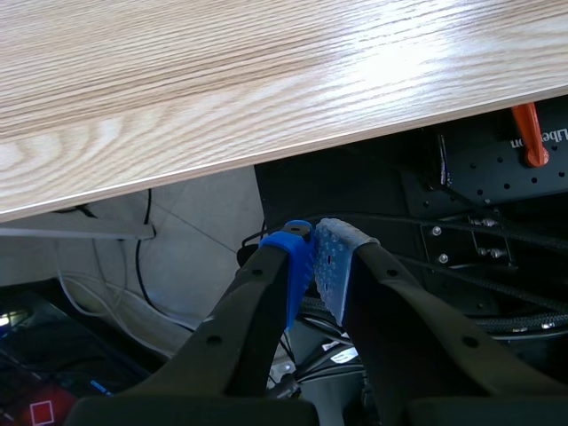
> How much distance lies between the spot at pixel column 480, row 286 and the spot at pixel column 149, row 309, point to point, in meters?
0.805 meters
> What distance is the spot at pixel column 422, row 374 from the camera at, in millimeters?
71 millimeters
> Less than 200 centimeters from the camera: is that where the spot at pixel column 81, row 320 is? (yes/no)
Yes
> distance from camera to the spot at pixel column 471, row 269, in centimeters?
35.5 centimeters
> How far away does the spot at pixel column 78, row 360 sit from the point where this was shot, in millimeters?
771 millimeters
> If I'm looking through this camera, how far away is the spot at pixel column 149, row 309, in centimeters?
91.2 centimeters
